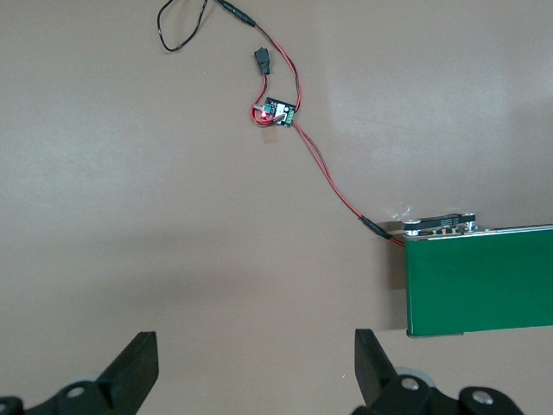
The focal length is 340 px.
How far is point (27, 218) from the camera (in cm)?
56.0
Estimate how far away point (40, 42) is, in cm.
52.7
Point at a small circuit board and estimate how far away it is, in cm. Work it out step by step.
Pixel: (273, 107)
Edges: (263, 107), (293, 117)
Apparent size = sqrt((293 - 263)^2 + (117 - 107)^2) = 32 px
Actual size ≈ 5.0 cm
Distance from the camera = focal length * actual size / apparent size = 340 * 5.0 / 32 = 53.1 cm
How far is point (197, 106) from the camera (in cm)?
53.7
